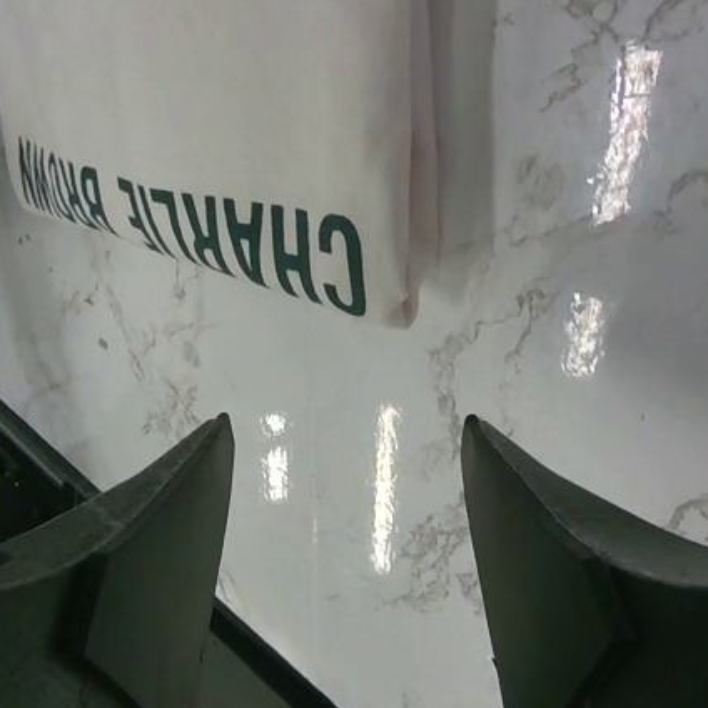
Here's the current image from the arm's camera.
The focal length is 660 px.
Along the approach vector, what's the offset from the TCP to the cloth located at column 214, row 102 (centimetres)? Leave out the unit.
8.6
sideways offset the cloth located at column 214, row 102 vs gripper
Answer in centimetres. Leave out the unit. Count right as positive.
-3.6
